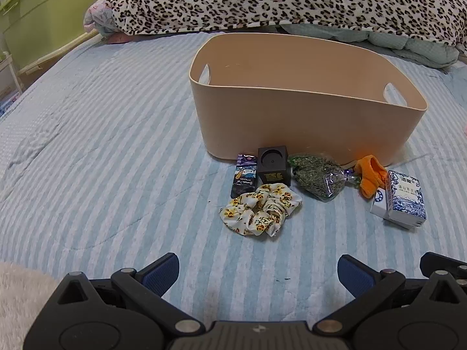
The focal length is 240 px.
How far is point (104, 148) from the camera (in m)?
0.321
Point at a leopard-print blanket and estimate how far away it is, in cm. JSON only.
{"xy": [291, 9], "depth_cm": 56.0}
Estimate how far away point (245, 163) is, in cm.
27.7
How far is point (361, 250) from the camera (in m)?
0.238
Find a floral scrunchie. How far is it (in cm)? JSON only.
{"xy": [260, 209], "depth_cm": 25.0}
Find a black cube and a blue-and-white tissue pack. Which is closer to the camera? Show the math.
Black cube: at (273, 165), depth ≈ 26.4 cm
Blue-and-white tissue pack: at (403, 199), depth ≈ 23.3 cm
Compare the depths: 23.3 < 26.4
Closer: blue-and-white tissue pack
